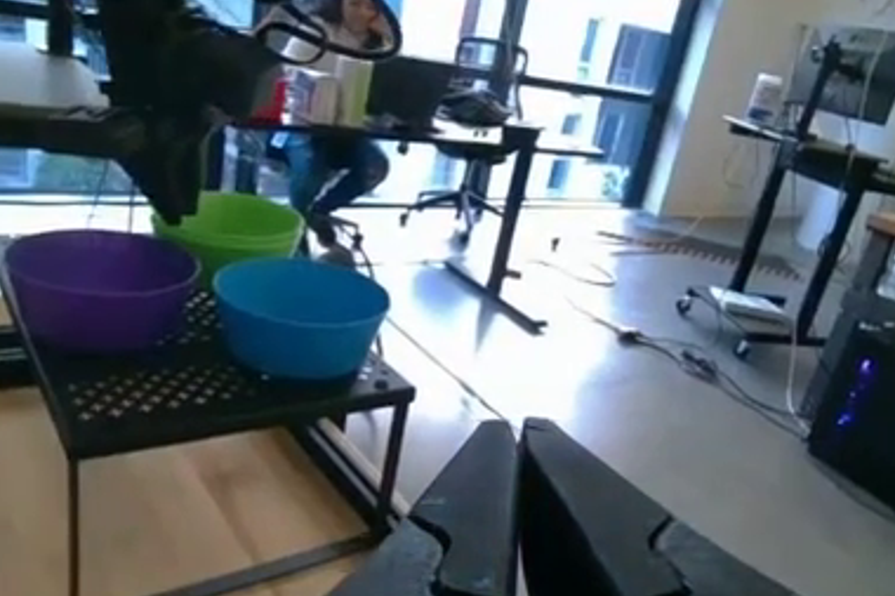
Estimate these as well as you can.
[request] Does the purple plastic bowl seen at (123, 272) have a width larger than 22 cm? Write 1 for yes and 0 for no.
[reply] 0
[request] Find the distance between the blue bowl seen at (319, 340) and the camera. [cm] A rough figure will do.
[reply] 48 cm.
